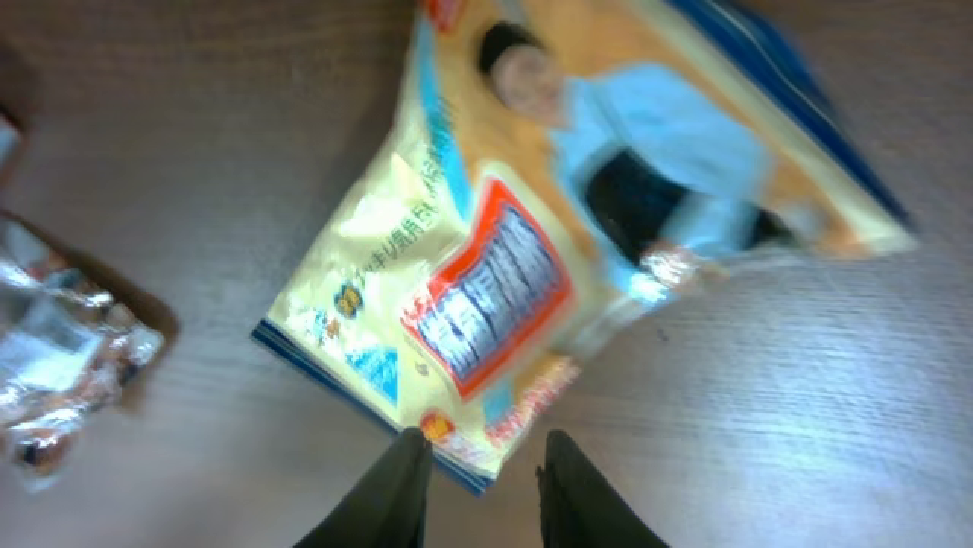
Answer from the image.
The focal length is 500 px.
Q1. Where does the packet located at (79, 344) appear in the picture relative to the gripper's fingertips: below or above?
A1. Above.

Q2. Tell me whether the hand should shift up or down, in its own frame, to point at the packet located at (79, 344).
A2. Down.

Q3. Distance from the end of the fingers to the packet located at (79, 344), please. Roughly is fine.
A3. 28 centimetres.

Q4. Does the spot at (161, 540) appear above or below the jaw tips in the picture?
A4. Below.

